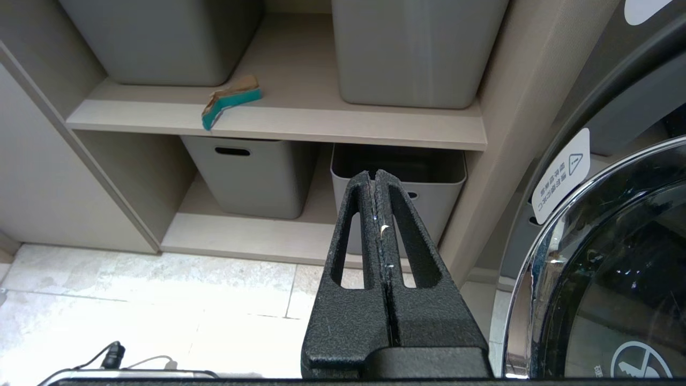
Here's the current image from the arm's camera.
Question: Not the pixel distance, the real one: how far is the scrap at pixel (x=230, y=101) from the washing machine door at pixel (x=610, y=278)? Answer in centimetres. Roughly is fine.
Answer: Approx. 58 cm

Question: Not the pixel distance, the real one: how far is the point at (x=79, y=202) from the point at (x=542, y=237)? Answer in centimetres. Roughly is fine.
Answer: Approx. 89 cm

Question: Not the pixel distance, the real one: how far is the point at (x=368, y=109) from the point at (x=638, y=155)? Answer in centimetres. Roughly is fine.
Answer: Approx. 42 cm

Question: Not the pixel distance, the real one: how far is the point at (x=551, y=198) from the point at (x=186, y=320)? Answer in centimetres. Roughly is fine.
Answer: Approx. 81 cm

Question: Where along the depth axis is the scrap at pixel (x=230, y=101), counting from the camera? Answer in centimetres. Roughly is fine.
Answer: Approx. 61 cm

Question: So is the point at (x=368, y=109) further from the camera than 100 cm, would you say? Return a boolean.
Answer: False

